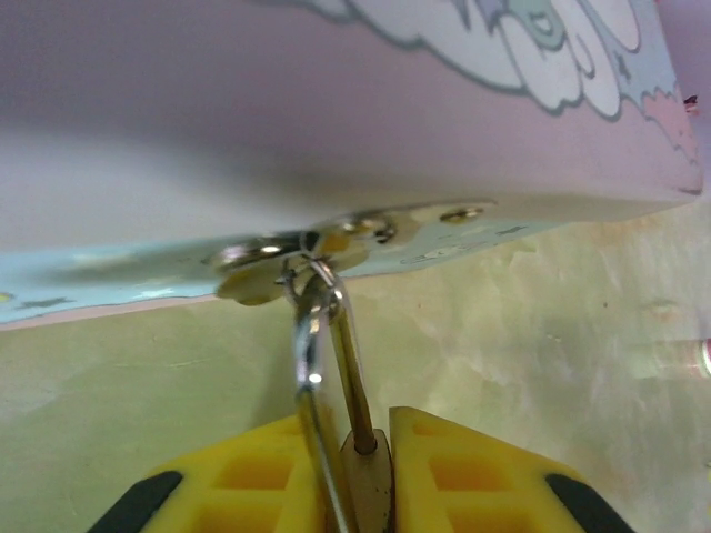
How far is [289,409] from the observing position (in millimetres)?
100

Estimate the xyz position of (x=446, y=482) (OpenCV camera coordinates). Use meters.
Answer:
(0.015, 0.035, 0.070)

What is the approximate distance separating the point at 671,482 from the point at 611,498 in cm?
7.6

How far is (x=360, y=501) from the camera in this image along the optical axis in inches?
2.82

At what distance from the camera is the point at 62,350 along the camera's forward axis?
0.075 metres

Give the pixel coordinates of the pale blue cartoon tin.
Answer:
(333, 110)

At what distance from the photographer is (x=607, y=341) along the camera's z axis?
0.219 m

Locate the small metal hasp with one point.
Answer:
(333, 238)

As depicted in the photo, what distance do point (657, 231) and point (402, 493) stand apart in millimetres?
342

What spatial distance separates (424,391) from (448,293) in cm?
3.5

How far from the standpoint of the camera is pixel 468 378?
0.144 m

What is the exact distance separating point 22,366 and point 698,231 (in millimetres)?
509

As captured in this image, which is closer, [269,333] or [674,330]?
[269,333]

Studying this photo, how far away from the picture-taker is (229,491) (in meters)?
0.060

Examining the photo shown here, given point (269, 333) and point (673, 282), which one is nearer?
point (269, 333)

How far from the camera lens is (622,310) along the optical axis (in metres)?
0.243

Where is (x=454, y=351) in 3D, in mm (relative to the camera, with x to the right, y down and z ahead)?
(32, 28, 142)

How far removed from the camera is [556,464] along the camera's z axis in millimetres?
67

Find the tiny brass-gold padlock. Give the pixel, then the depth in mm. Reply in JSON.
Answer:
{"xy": [350, 384], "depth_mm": 77}

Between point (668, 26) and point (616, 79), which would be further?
point (668, 26)
